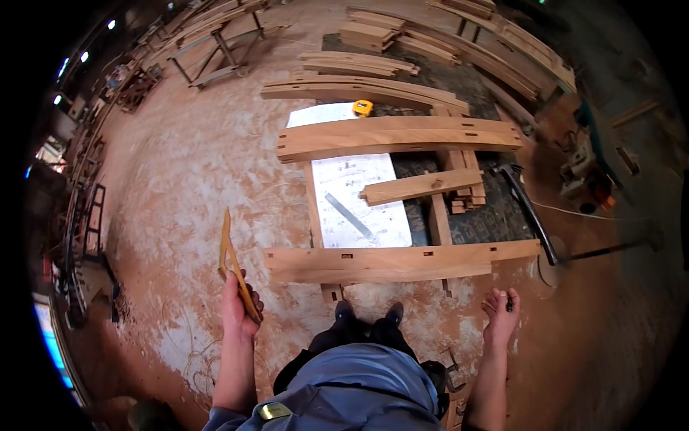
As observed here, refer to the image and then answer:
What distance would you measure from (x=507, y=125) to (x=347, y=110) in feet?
1.846

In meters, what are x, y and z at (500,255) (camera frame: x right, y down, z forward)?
(0.354, 0.090, 0.481)

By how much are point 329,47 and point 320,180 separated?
0.747 meters

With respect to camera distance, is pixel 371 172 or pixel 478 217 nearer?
pixel 371 172

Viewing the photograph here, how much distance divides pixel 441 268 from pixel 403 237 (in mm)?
118

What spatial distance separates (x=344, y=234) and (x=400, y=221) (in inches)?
5.38

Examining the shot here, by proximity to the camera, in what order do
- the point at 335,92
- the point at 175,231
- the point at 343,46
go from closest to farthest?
the point at 335,92 < the point at 343,46 < the point at 175,231

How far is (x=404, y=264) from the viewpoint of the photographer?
0.473 metres

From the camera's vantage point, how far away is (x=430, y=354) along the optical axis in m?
1.114

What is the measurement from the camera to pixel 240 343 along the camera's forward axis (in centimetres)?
31.0

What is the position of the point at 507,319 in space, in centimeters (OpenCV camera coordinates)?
(29.5, 20.1, 34.3)

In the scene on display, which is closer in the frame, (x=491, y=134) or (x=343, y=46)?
(x=491, y=134)

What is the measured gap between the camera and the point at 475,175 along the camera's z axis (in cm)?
53.3

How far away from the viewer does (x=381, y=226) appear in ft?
1.725

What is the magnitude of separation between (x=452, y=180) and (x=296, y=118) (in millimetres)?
567

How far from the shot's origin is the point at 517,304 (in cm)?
37.5

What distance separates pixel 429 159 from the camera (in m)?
0.673

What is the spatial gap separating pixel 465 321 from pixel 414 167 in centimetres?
106.1

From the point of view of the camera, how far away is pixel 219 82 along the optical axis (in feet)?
5.617

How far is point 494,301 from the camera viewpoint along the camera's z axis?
43.5cm

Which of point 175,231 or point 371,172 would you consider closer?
point 371,172

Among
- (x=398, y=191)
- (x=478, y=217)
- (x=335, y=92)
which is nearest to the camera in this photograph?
(x=398, y=191)

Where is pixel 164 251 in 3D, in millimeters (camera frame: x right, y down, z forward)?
(-1683, 262, 1300)
